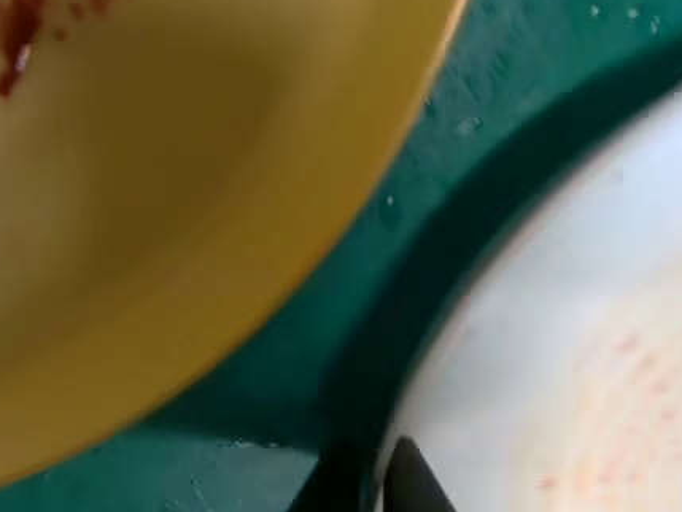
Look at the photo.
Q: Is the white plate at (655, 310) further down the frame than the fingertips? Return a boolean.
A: false
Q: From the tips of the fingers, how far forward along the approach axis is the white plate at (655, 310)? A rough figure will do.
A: 0.02 m
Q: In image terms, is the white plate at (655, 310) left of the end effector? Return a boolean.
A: false
